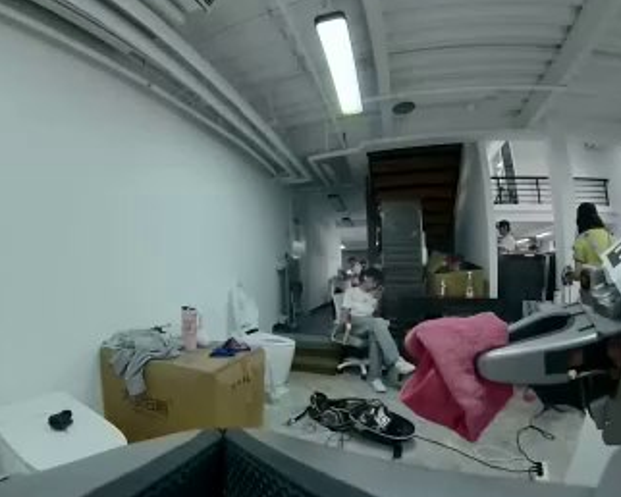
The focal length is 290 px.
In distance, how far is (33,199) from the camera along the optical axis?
1002 millimetres

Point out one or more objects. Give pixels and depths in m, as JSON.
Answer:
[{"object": "cloth", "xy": [454, 372], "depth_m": 0.254}]

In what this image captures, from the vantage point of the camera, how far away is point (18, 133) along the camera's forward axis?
92.1cm

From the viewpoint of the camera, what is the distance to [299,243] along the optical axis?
5.095 m

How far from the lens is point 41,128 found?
3.441ft

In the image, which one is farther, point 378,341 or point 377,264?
point 377,264

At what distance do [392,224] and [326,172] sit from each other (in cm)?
132.0

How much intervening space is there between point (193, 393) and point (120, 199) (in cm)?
128.4

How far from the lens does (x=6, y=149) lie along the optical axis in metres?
0.865

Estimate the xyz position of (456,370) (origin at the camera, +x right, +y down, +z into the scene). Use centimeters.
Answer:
(13.8, 10.6, 25.4)

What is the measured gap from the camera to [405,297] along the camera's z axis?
133.36 inches

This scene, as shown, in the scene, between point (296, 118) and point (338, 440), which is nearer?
point (338, 440)

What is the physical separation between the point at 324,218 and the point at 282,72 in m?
3.122

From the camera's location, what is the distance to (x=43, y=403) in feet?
2.612

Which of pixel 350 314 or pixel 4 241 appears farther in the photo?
pixel 350 314

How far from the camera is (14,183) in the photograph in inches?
35.55

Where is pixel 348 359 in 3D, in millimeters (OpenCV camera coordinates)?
(463, 1237, 3229)

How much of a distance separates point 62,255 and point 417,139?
150.21 inches
